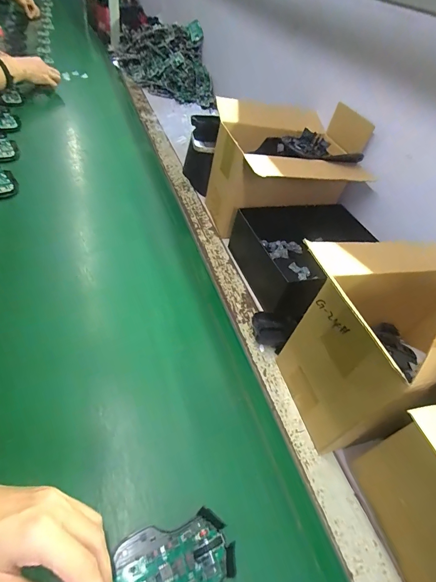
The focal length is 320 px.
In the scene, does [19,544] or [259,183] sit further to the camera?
[259,183]

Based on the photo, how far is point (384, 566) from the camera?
311 mm

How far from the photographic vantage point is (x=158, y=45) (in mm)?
1316

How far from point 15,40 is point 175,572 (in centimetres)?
226.8

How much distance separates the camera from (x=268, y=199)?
1.873 feet

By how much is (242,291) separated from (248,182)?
18.6 cm

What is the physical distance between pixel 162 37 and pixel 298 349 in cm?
149.1

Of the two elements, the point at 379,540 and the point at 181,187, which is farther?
the point at 181,187

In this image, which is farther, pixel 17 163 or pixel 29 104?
pixel 29 104

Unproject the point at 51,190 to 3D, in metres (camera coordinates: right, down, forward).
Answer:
(-0.358, -0.216, 0.684)

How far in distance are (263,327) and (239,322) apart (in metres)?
0.038

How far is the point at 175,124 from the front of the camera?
1.008 meters

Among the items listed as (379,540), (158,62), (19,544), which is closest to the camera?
(19,544)

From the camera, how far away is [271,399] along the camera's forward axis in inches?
16.04

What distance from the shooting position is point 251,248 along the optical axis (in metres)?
0.609

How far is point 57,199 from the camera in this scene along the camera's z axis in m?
0.664

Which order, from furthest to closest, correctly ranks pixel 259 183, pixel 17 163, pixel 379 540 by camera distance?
pixel 17 163
pixel 259 183
pixel 379 540

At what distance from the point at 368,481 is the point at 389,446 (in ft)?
0.190

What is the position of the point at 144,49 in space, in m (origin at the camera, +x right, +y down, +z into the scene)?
(-0.301, -0.987, 1.304)

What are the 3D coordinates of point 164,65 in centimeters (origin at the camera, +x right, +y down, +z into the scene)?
(-20.8, -86.6, 122.6)

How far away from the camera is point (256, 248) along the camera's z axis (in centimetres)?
60.8

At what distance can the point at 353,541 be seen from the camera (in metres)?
0.320

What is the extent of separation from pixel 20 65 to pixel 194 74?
59.2 centimetres
